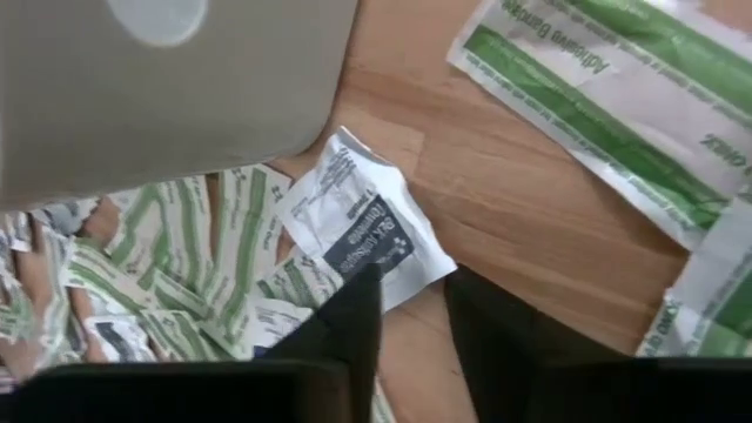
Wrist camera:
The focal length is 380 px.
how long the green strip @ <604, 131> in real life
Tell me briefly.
7 cm end to end.
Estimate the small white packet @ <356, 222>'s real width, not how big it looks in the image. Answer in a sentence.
I'd say 5 cm.
